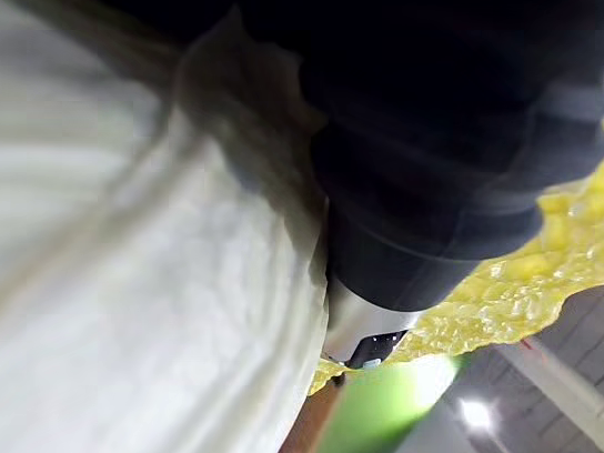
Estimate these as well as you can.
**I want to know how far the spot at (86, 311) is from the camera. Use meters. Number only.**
0.079

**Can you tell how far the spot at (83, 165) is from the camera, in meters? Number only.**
0.069

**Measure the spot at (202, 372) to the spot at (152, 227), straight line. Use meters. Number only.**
0.048

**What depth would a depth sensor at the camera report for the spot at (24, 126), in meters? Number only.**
0.107

